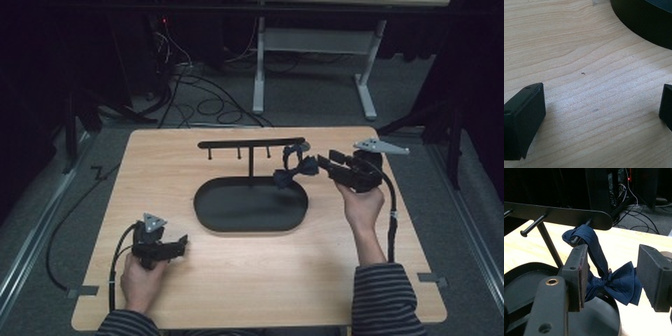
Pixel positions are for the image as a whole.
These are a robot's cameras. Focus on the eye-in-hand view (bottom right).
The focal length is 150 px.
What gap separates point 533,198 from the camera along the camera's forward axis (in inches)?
52.12

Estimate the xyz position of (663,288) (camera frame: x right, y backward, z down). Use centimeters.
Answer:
(3.7, -7.2, 1.8)

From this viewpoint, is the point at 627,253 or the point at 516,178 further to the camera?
the point at 516,178

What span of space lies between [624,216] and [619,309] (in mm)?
1597

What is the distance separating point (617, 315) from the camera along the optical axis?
257 mm

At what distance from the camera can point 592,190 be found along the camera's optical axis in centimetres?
143.3

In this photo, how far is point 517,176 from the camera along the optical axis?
1164 mm

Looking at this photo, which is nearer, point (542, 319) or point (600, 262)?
point (542, 319)

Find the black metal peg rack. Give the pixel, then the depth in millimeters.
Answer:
(558,213), 188 millimeters

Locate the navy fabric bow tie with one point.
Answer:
(617, 283)

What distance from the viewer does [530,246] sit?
50.0 centimetres

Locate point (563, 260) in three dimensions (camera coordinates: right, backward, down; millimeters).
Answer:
(-65, -412, 23)

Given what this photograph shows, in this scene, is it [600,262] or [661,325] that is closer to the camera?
[600,262]

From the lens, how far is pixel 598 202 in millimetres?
1528

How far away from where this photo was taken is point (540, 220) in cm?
19.3

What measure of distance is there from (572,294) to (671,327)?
0.742 ft

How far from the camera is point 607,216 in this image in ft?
0.514

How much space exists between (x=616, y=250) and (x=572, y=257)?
12.48 inches

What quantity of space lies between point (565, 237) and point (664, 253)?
273 mm
